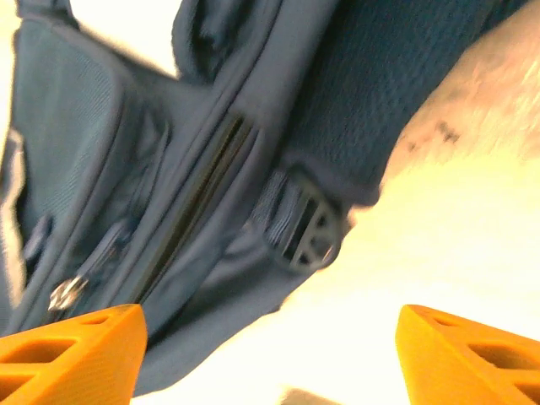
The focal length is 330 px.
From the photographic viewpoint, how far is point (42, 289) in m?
0.135

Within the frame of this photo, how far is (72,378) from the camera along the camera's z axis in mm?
63

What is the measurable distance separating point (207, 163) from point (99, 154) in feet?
0.144

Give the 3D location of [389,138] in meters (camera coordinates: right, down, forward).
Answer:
(0.039, -0.020, 0.107)

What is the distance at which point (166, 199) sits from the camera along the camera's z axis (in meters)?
0.129

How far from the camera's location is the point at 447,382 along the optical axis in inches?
2.72

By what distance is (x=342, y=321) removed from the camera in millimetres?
190

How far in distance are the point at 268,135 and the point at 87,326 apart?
3.11 inches

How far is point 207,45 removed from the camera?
0.121 meters

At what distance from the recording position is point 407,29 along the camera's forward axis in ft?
0.336

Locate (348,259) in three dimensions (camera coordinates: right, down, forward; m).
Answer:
(0.045, 0.033, 0.184)

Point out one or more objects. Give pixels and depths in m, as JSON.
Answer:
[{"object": "student bag", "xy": [211, 126], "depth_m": 0.121}, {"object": "strap buckle", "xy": [306, 234], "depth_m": 0.117}]

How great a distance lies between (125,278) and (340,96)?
0.365 feet

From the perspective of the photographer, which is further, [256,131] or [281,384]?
[281,384]

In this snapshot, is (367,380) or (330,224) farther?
(367,380)

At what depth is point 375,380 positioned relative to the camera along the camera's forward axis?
18.1cm

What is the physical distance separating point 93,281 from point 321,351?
0.441 ft

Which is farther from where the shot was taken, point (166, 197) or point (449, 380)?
point (166, 197)
